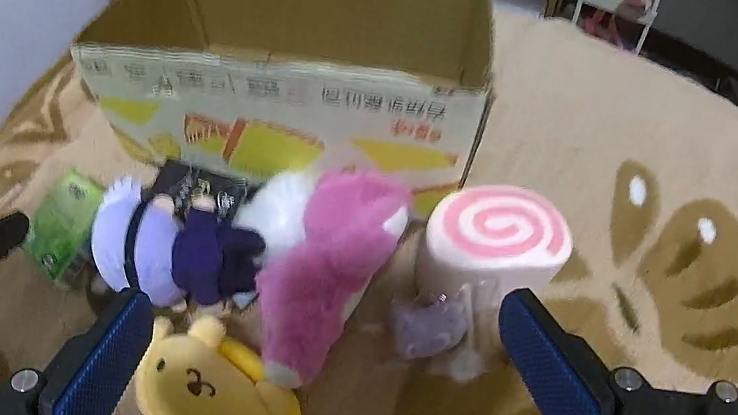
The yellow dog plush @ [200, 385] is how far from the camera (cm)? The depth is 16.3 cm.
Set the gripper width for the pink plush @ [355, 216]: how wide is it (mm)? It's about 40 mm across.
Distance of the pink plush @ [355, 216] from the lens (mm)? Somewhere near 186 mm.
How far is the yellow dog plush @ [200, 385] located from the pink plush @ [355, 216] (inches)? Straight line: 4.2 in.
